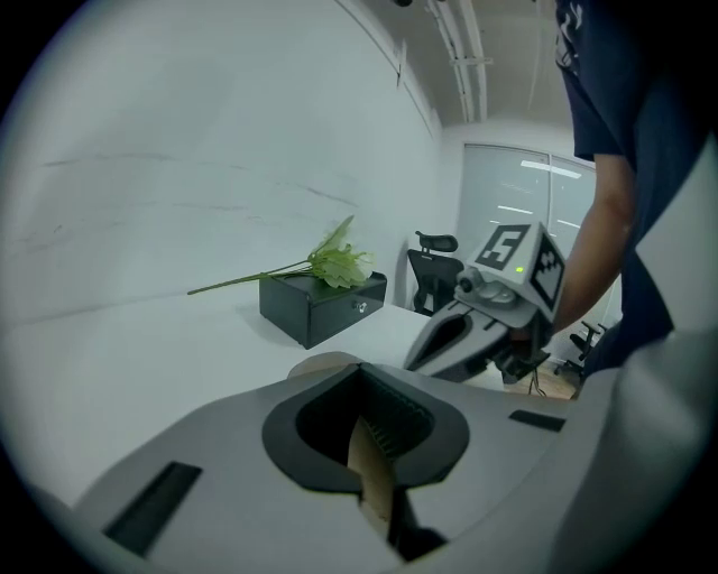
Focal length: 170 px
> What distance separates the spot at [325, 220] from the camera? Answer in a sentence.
Along the camera's viewing axis, the spot at [325, 220] is 0.616 m out.
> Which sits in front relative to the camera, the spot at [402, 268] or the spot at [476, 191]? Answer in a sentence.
Of the spot at [476, 191] and the spot at [402, 268], the one nearer the lens is the spot at [402, 268].
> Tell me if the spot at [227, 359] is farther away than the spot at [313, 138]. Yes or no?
no
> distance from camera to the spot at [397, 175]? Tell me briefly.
The spot at [397, 175] is at a depth of 0.978 m.
